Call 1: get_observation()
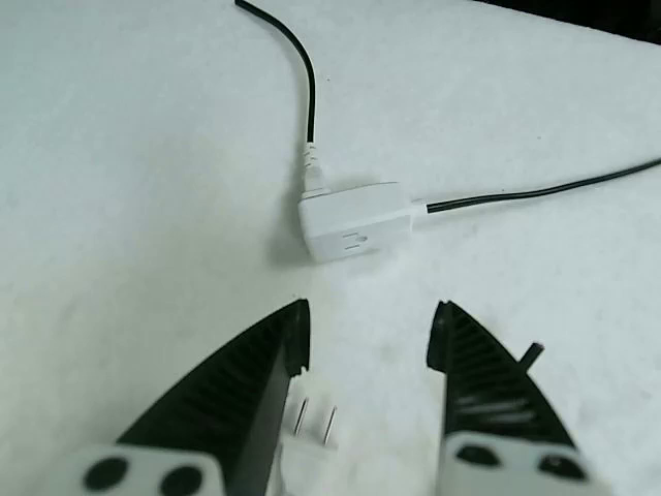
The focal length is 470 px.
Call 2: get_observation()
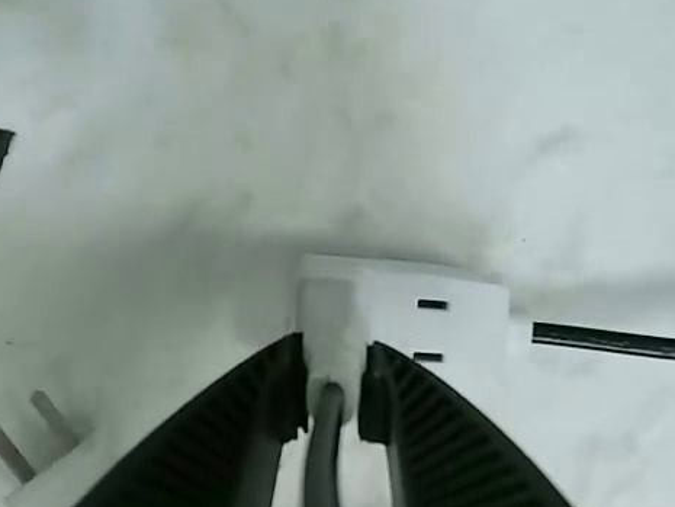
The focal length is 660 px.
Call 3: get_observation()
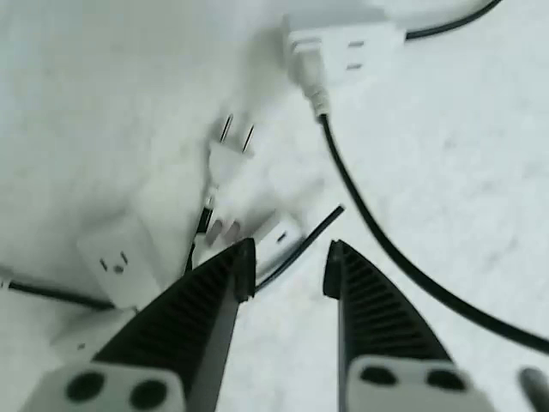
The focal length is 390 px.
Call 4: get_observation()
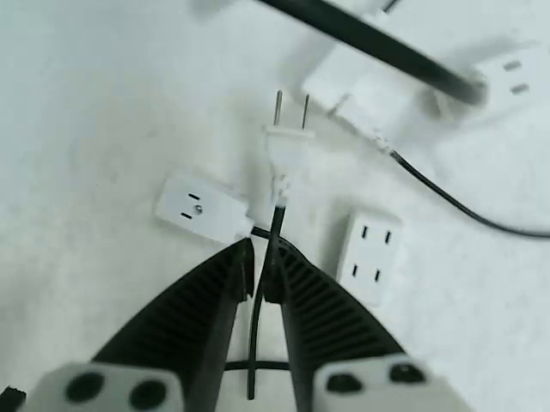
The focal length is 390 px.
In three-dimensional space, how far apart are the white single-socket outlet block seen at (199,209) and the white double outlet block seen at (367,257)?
Close to 10.1 centimeters.

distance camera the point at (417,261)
It's 21.9 centimeters away.

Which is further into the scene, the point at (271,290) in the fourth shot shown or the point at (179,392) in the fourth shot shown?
The point at (271,290) in the fourth shot shown is further.

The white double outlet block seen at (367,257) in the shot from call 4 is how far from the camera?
21.1 centimeters.

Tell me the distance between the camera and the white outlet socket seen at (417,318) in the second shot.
Close to 15.4 centimeters.

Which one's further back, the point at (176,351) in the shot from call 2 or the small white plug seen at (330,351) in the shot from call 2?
The point at (176,351) in the shot from call 2 sits farther back.

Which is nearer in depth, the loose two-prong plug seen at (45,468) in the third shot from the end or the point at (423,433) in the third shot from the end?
It's the point at (423,433) in the third shot from the end.

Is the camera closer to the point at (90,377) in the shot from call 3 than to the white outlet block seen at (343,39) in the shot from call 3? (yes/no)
yes

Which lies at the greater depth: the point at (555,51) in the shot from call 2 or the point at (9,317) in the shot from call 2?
The point at (555,51) in the shot from call 2 is the more distant one.

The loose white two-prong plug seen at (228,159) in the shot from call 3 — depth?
The depth is 21.8 centimeters.

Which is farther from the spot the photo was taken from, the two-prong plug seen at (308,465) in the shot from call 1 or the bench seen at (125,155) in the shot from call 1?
The bench is further away.

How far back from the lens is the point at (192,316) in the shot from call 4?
Depth: 9.7 centimeters.

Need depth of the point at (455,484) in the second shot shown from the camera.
9.3 centimeters from the camera.

